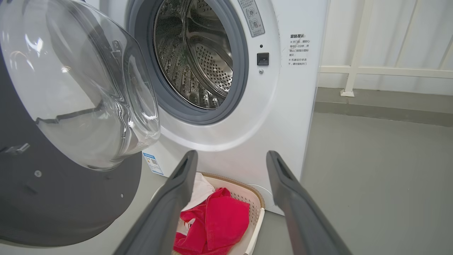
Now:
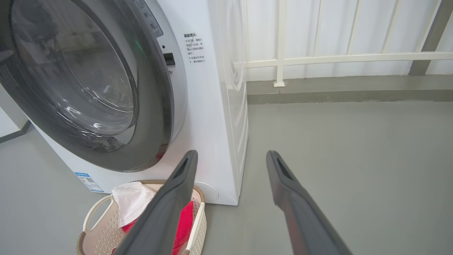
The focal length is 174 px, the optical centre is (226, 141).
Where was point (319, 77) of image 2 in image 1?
[396, 91]
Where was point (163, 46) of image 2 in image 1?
[261, 46]
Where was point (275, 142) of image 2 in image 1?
[338, 157]
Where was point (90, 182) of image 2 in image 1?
[153, 163]
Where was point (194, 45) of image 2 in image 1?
[298, 46]
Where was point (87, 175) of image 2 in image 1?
[153, 157]
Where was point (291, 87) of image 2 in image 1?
[360, 98]
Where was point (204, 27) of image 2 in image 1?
[314, 29]
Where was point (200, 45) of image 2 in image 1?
[306, 47]
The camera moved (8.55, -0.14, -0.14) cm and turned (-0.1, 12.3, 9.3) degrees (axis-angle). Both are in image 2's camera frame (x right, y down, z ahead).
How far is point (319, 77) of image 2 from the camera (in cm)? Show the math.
Same point in image 1: (396, 91)
Lens distortion: too large to triangulate
Depth by eye ≈ 129.0 cm
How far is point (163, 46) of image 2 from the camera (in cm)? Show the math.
Same point in image 1: (261, 46)
Lens distortion: small
Without the rotation = (261, 46) rotated by (0.1, -12.3, -9.3) degrees = (208, 45)
Shift in x = 208 - 163 = 45 px
Pixels from centre = 208 - 226 = -18 px
Depth = (focal length · move right - pixels from centre · move ahead) / shift = (174 · 8.55 - (-18) · (-0.14)) / 45 = (1487.7 - 2.52) / 45 = 1485.18 / 45 = 33.0 cm
